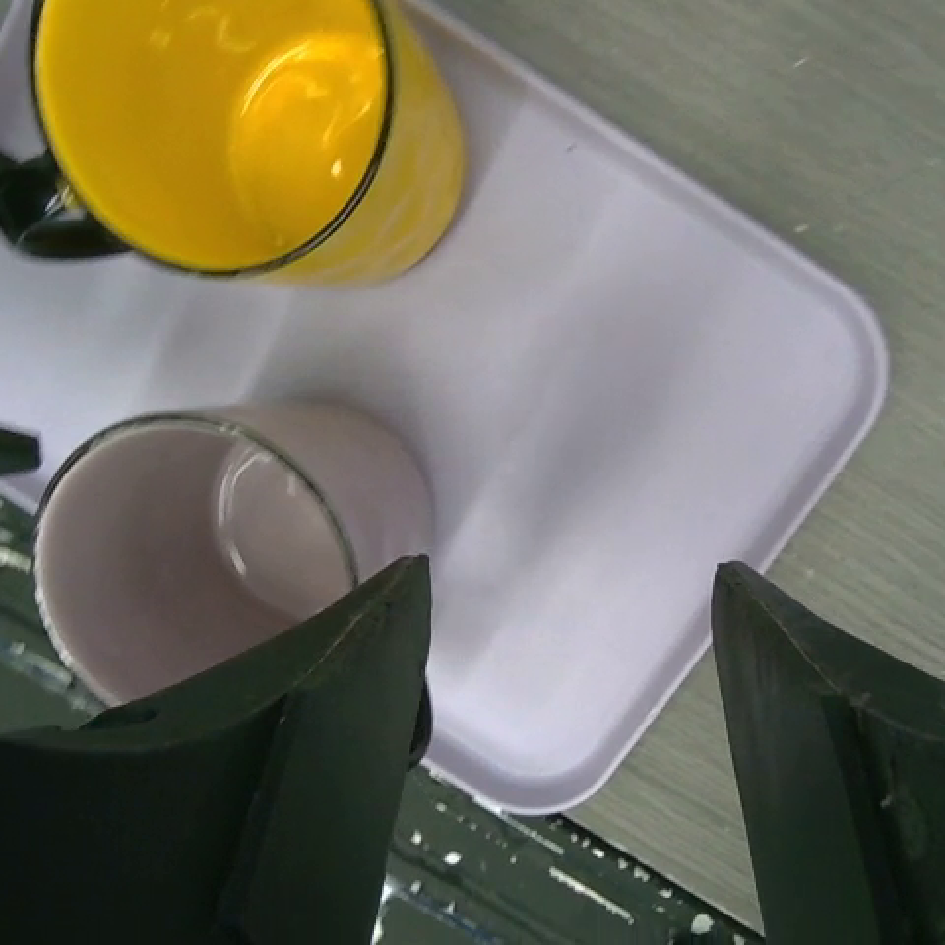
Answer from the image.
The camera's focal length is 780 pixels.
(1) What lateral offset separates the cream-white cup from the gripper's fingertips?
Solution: 12.8 cm to the left
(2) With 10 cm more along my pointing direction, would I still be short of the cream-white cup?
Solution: no
